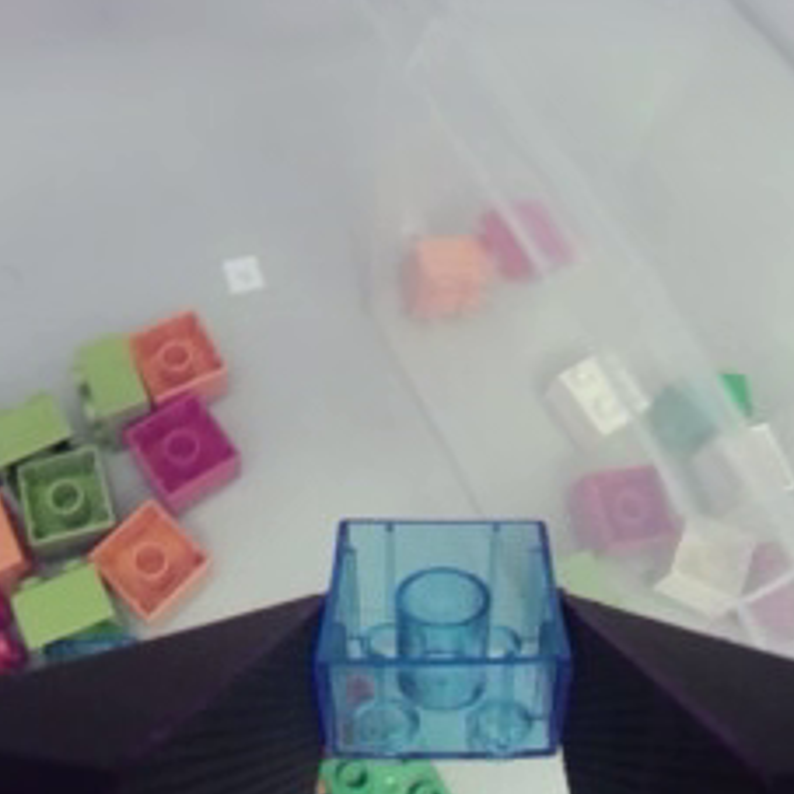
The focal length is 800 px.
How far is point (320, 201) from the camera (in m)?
0.370
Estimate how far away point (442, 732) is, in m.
0.095
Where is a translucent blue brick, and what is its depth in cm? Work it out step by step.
Location: (442, 652)
Endpoints: (442, 522), (442, 757)
Size in the image = 757 - 522 = 235 px
True size ≈ 3.1 cm
Distance = focal length × true size / size in the image = 800 × 3.1 / 235 = 10.6 cm
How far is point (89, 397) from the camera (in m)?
0.271
